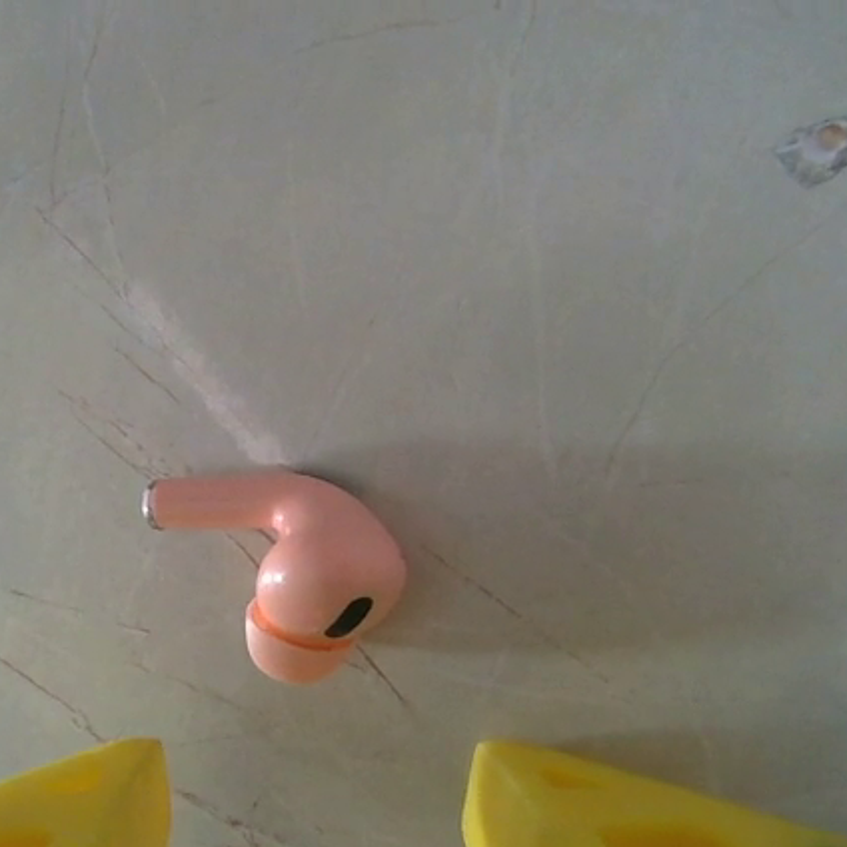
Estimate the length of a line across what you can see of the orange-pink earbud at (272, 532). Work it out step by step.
Actual span ≈ 2.5 cm
Edge pixels: (226, 472), (354, 640)
Apparent span = √((354 − 226)² + (640 − 472)²) = 211 px
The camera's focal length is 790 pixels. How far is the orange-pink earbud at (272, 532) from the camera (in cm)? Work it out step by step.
Distance = focal length × actual span / apparent span = 790 × 2.5 / 211 = 9.4 cm
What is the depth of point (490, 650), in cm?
8.9
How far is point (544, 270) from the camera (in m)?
0.08
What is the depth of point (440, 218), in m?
0.08
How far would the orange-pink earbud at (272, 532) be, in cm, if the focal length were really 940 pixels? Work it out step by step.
Distance = focal length × actual span / apparent span = 940 × 2.5 / 211 = 11.1 cm
